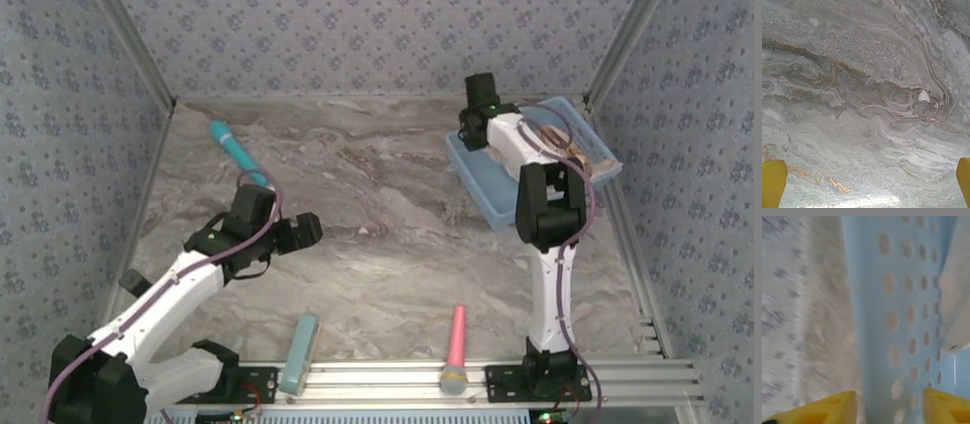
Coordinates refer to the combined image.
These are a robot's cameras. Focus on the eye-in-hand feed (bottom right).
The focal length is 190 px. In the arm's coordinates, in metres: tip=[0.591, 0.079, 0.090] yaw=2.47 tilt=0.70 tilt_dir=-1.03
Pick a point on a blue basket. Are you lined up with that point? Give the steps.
Blue basket: at (897, 307)
Spot straight below the gripper: (889, 399)
Gap right in the image ≈ -0.001 m
Gap up in the image ≈ 0.044 m
Image right, in the arm's axes = (cos(yaw), sin(yaw)) = (cos(2.47), sin(2.47)) = (-0.783, 0.622)
Image up, in the arm's axes = (-sin(yaw), cos(yaw)) = (-0.622, -0.783)
Move = gap right × image right + gap up × image up = -0.001 × (-0.783, 0.622) + 0.044 × (-0.622, -0.783) = (-0.027, -0.035) m
New position = tip + move = (0.591, 0.079) + (-0.027, -0.035) = (0.564, 0.044) m
Length of the move = √((-0.027)² + (-0.035)²) = 0.044 m
Lined up (within 0.02 m)? 0.044 ≥ 0.02, so no
